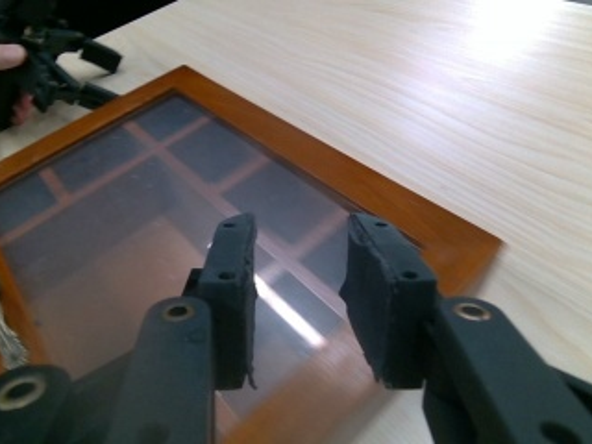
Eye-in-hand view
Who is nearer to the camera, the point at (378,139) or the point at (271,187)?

The point at (271,187)

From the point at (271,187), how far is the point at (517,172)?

167 mm

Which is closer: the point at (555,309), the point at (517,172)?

The point at (555,309)

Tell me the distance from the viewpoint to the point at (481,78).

358 mm

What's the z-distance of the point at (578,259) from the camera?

235 mm

